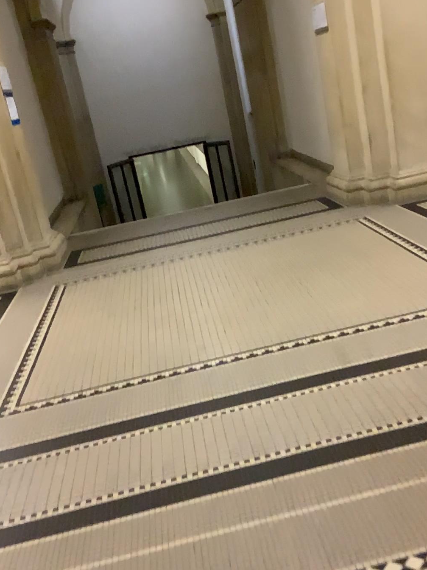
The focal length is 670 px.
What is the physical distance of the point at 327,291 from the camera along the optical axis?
13.5 ft

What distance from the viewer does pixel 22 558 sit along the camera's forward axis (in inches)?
88.5

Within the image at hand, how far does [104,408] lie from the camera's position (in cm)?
322

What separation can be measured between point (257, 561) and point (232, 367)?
142 centimetres

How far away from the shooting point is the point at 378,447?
242 centimetres

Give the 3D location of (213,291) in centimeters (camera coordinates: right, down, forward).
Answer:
(0, 4, 454)

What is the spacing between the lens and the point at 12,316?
4908mm

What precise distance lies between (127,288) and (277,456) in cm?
272

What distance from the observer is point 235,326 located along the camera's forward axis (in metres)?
3.87

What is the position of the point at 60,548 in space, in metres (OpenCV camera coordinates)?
(-0.50, 0.87, 2.26)

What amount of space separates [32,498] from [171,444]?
57 cm

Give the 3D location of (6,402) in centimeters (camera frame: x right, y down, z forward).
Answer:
(-106, 60, 352)

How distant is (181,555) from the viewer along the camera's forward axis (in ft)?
6.88

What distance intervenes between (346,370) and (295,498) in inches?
36.9

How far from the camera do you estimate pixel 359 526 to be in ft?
6.75

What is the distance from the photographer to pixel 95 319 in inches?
176
